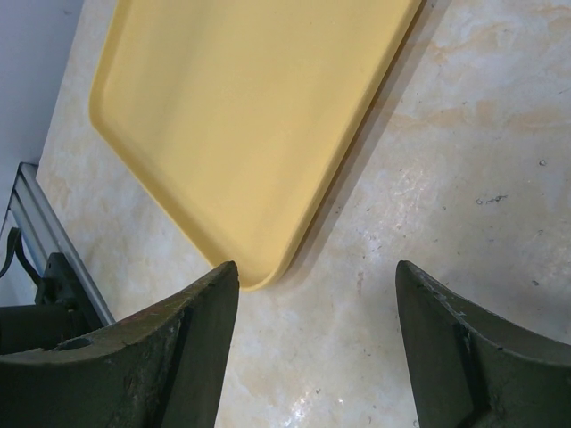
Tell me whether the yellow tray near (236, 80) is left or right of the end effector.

left

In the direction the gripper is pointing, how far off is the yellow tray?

approx. 148 mm

